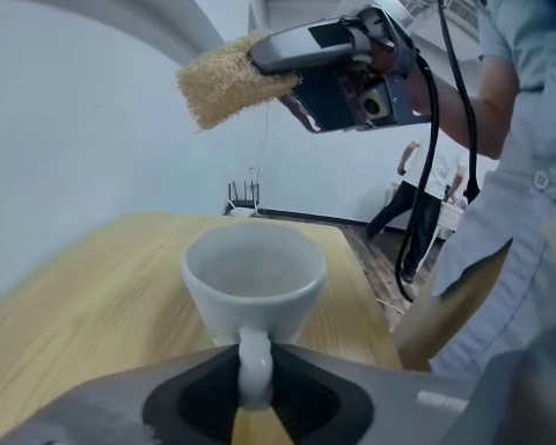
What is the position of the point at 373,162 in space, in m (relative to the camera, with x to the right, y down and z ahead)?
(1.169, -0.746, 2.075)

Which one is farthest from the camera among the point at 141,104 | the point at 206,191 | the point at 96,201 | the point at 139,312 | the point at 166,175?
the point at 206,191

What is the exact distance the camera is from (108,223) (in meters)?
0.339

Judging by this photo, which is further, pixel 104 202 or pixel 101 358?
pixel 104 202

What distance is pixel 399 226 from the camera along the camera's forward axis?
218.2cm

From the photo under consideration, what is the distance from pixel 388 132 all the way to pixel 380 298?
1912 millimetres

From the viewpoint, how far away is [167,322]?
0.132 metres

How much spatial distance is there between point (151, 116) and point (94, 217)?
0.417 m

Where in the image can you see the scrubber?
(220,79)

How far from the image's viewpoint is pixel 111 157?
0.362 m

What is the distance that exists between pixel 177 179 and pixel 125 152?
1.074 feet

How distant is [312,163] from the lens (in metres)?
2.116

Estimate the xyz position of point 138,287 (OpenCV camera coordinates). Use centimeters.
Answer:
(-17.3, 7.7, 16.5)

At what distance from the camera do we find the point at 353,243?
5.853ft

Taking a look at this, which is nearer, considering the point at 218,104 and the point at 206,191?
the point at 218,104

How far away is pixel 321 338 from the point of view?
0.476 feet

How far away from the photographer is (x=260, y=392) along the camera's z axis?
0.066 metres

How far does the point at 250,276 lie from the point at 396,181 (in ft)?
8.487
